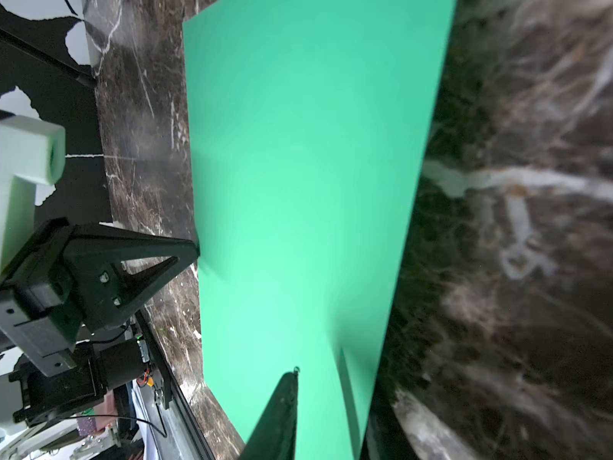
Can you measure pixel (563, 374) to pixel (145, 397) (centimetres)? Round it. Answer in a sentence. Measured in 3D, the distance from pixel (563, 374) to pixel (145, 397) is 67cm.
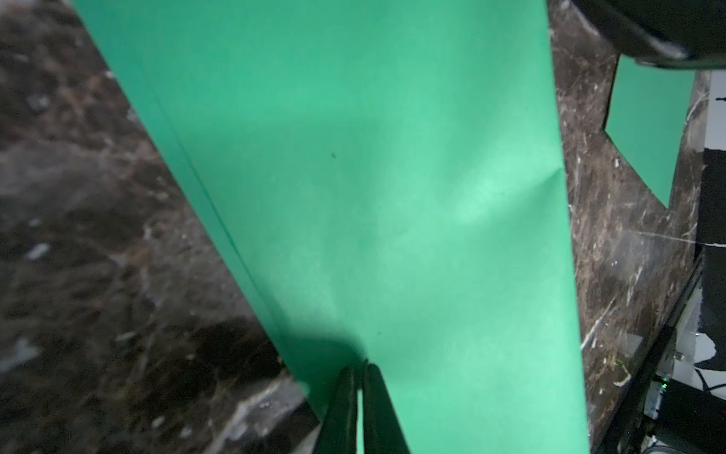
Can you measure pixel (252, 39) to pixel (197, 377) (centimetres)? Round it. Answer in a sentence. Measured in 3D, the distance from pixel (252, 39) to pixel (197, 377) is 8cm.
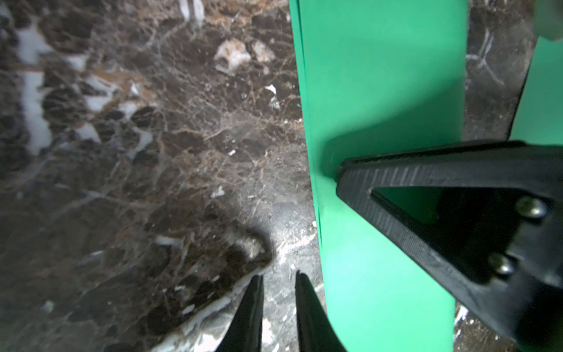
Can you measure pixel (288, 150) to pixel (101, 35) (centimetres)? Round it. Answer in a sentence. Measured in 3D, the distance from pixel (288, 150) to pixel (101, 35) is 9cm.
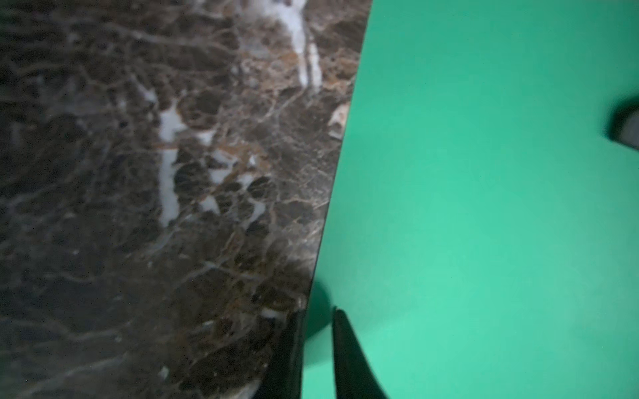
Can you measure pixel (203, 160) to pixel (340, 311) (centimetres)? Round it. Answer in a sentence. Measured in 3D, the distance from pixel (203, 160) to pixel (340, 311) is 8cm.
